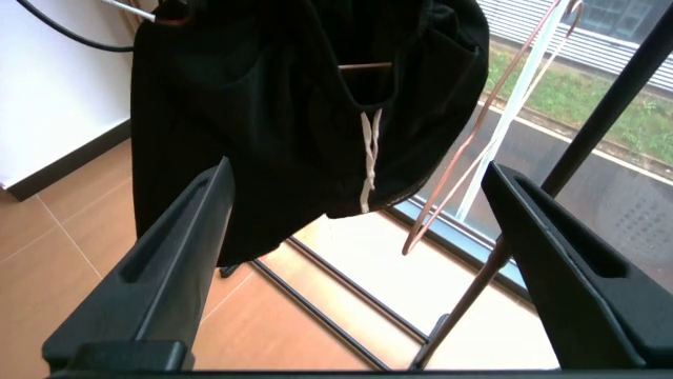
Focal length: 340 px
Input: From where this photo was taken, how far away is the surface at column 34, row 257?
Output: 130.5 centimetres
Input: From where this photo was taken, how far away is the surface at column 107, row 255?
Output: 133.1 centimetres
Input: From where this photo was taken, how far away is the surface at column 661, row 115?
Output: 66.4 centimetres
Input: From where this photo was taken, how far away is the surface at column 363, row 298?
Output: 122.4 centimetres
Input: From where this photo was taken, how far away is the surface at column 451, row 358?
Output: 111.3 centimetres
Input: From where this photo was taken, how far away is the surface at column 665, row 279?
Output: 89.4 centimetres
